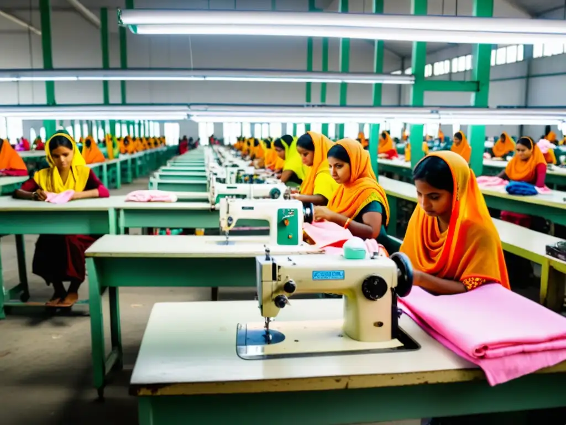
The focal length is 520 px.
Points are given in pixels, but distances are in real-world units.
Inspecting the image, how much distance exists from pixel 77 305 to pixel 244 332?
287cm

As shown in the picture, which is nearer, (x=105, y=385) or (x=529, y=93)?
(x=105, y=385)

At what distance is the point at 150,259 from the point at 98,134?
19489 mm

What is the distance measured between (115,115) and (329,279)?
3.79 m

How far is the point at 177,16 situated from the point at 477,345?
6.10 feet

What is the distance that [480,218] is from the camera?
184cm

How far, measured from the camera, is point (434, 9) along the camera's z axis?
44.7 ft

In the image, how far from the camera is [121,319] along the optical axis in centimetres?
383

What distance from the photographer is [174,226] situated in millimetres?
4172

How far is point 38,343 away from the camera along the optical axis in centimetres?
337

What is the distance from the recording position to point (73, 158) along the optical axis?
405cm

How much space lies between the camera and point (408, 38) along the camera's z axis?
8.29ft

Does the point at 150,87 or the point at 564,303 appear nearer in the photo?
the point at 564,303

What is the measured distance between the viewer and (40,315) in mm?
3865

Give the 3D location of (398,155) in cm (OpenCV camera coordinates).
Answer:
(296, -146, 1333)

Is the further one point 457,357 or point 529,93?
point 529,93

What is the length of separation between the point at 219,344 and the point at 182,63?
20699 millimetres

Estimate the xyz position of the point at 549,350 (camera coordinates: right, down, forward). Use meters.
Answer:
(0.70, 0.36, 1.38)

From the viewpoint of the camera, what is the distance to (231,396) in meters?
1.33

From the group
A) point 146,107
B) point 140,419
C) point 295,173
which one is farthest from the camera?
point 295,173

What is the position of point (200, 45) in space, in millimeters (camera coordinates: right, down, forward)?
(-3306, -6689, 20875)

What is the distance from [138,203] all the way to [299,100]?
18.3m

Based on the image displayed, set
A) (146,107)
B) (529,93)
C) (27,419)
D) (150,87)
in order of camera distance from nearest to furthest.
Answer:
1. (27,419)
2. (146,107)
3. (529,93)
4. (150,87)
